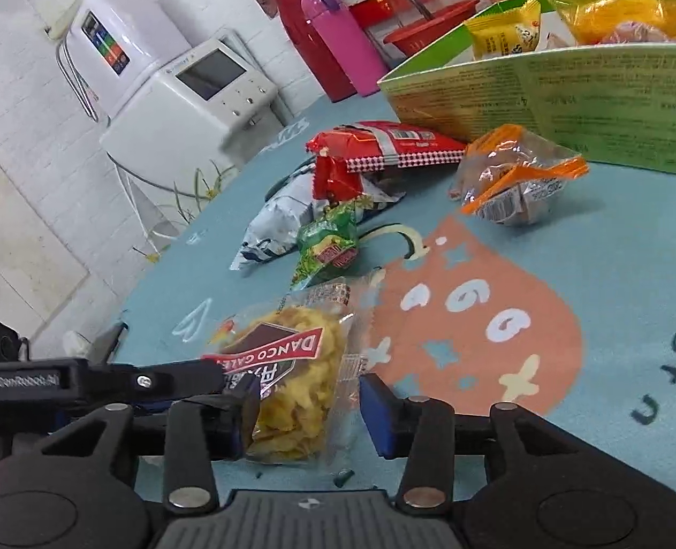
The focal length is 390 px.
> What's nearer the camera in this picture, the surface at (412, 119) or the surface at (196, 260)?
surface at (412, 119)
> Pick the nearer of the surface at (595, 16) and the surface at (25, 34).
surface at (595, 16)
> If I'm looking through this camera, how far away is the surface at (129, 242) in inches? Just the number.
41.5
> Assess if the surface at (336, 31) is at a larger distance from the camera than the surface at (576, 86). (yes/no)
Yes.
